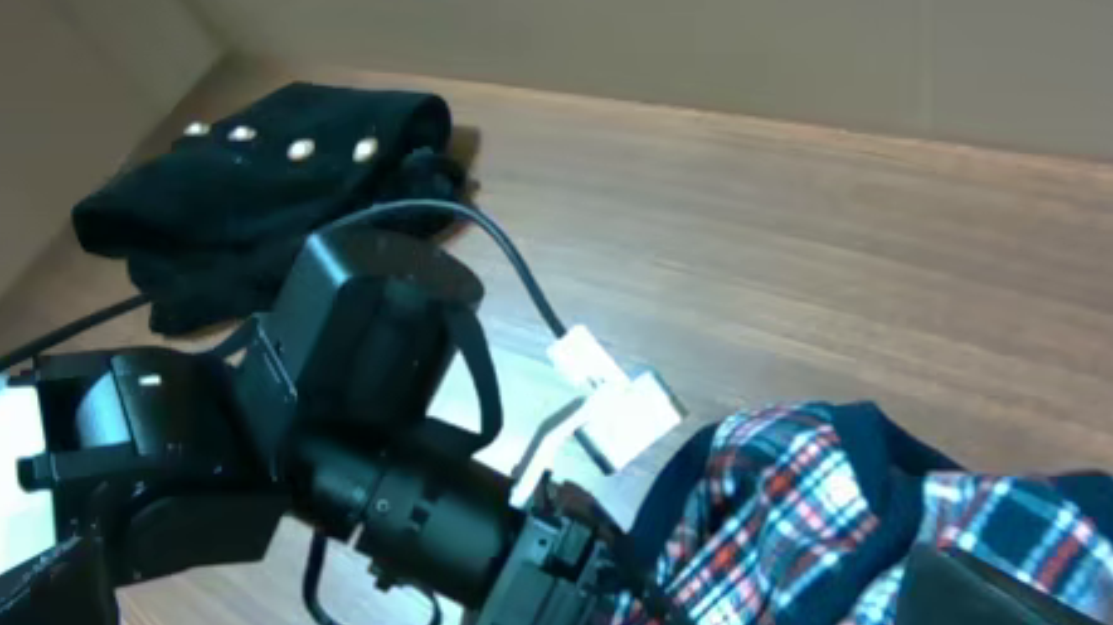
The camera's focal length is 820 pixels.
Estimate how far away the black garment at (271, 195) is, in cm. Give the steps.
Real size ≈ 30.2 cm
Edges: (131, 276), (441, 98)
Size in pixels = sqrt((441 - 131)^2 + (276 - 98)^2) = 357 px
Depth = focal length * real size / size in pixels = 820 * 30.2 / 357 = 69.4 cm
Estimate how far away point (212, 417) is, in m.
0.287
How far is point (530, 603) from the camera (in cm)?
29.2
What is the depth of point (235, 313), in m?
0.680
